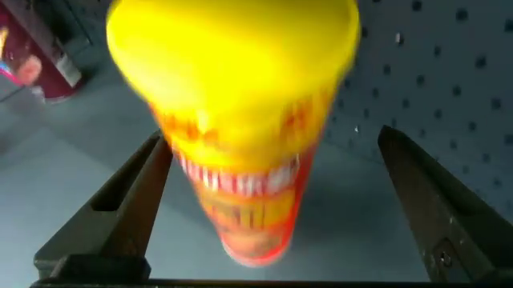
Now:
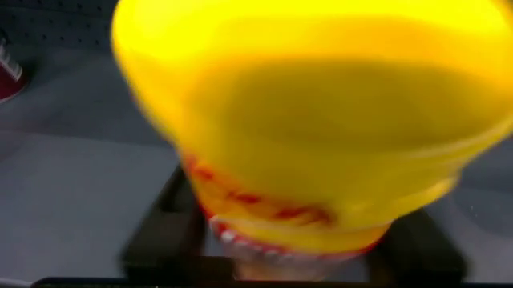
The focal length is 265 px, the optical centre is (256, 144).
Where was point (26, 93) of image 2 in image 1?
[72, 99]
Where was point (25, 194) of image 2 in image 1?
[17, 202]
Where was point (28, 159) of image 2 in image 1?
[37, 168]
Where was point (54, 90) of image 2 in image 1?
[92, 102]
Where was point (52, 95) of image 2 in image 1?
[88, 107]
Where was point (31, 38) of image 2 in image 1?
[100, 46]
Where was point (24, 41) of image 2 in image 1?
[96, 47]
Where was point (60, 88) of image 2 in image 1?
[97, 101]
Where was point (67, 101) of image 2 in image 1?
[95, 116]
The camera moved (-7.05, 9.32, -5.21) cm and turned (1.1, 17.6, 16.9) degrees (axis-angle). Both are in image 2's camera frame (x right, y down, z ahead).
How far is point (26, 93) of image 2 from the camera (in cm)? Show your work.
Same point in image 1: (72, 99)
Lens distortion: small
Corrected for the turn = (72, 99) rotated by (-1.1, -17.6, -16.9) degrees = (-94, 179)
Parallax in x = -94 − 26 = -120 px
Pixels from centre = -94 − 256 = -350 px
Depth = (focal length × move right − pixels from centre × move ahead) ÷ parallax = (265 × (-7.05) − (-350) × (-5.21)) ÷ (-120) = (-1868.25 − 1823.5) ÷ (-120) = -3691.75 ÷ (-120) = 30.8 cm
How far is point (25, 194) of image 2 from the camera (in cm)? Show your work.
Same point in image 1: (17, 202)
Lens distortion: small
Corrected for the turn = (17, 202) rotated by (-1.1, -17.6, -16.9) degrees = (-150, 347)
Parallax in x = -150 − 25 = -175 px
Pixels from centre = -150 − 256 = -406 px
Depth = (focal length × move right − pixels from centre × move ahead) ÷ parallax = (265 × (-7.05) − (-406) × (-5.21)) ÷ (-175) = (-1868.25 − 2115.26) ÷ (-175) = -3983.51 ÷ (-175) = 22.8 cm
